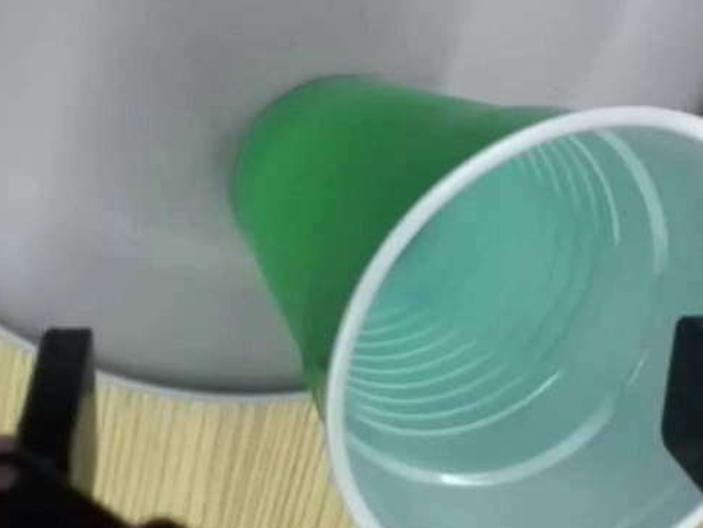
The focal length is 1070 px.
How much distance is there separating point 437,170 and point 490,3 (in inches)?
5.08

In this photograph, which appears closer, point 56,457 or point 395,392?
point 56,457

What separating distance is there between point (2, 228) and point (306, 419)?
0.109m

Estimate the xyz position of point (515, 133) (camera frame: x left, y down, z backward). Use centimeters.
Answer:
(-2.6, -2.1, -18.0)

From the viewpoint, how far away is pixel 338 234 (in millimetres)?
193

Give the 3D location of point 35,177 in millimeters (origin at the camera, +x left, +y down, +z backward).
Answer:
(80, -22, -263)

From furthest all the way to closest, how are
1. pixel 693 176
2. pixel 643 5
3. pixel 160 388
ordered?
pixel 643 5
pixel 160 388
pixel 693 176

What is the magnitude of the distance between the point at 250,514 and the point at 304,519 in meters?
0.019

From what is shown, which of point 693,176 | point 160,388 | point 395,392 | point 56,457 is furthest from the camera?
point 160,388

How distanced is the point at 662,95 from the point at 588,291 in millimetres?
98

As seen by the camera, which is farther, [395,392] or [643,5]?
[643,5]

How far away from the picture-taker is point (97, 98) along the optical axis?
26.4 cm

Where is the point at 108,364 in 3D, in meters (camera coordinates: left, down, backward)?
(0.066, 0.027, -0.284)

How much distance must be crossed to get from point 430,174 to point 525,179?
7.8 cm

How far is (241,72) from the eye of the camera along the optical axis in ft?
0.907

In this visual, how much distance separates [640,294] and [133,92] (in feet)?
0.422

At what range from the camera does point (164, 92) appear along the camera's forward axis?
0.886ft

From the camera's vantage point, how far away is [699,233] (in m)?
0.215

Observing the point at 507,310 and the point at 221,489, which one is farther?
the point at 221,489

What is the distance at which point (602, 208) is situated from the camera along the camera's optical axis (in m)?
0.236

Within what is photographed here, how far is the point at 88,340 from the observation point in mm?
145

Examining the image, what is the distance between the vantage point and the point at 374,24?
28.6 centimetres

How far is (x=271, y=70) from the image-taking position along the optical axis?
0.916 ft
